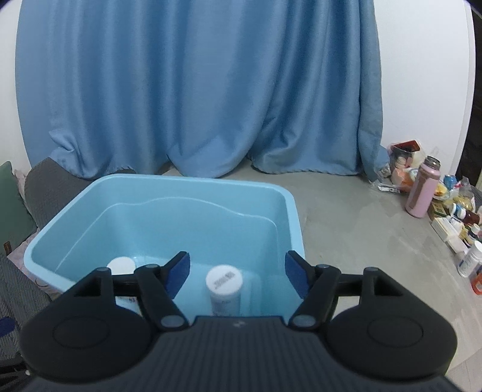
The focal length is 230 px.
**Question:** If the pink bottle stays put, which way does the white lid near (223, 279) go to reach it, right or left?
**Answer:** right

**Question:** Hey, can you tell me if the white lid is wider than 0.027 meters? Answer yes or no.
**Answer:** yes

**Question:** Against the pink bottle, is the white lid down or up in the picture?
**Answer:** down

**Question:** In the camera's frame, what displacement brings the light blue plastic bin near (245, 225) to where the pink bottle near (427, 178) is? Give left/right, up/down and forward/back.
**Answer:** 0.535 meters right, 0.102 meters up, 0.137 meters forward

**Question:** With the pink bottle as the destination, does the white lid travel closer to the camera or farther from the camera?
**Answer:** farther

